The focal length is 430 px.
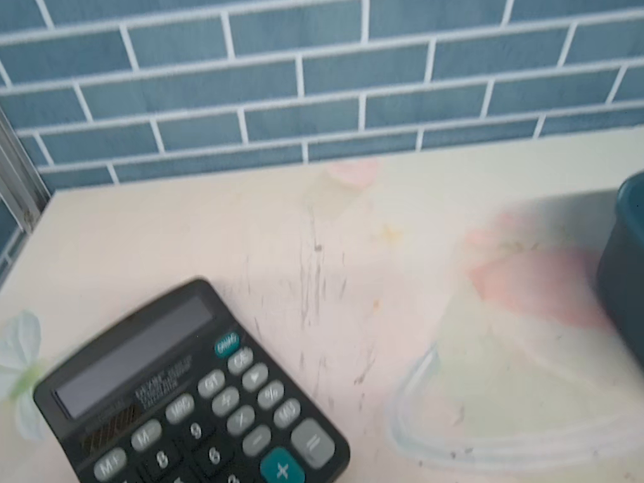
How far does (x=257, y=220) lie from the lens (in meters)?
0.387

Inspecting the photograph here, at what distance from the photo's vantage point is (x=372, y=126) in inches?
18.55

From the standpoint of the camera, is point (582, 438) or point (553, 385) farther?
point (553, 385)

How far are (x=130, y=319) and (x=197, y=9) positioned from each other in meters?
0.273

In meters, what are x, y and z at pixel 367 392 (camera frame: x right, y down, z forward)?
(0.027, 0.088, 0.260)

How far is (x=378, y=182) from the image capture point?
1.382ft

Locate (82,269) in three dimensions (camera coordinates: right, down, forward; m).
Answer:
(-0.207, 0.023, 0.350)

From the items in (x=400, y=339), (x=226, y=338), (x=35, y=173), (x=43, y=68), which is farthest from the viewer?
(x=35, y=173)

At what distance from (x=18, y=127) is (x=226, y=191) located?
0.758ft

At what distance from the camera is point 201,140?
1.509 feet

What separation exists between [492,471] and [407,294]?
123mm

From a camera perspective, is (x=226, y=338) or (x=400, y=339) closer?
(x=226, y=338)

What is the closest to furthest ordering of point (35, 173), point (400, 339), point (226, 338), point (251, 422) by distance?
point (251, 422) → point (226, 338) → point (400, 339) → point (35, 173)

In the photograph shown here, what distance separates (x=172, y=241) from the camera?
37.1 cm

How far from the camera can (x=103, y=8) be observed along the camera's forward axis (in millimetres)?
380

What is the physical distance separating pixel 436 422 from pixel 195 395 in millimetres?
140

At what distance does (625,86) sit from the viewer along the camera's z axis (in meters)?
0.473

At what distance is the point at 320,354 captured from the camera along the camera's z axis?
281 millimetres

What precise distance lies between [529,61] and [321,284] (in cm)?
30.3

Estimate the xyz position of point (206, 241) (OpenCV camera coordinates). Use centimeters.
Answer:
(-10.3, 0.2, 36.9)

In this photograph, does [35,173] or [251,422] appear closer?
[251,422]

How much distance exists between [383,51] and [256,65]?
121mm

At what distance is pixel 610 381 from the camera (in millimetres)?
261
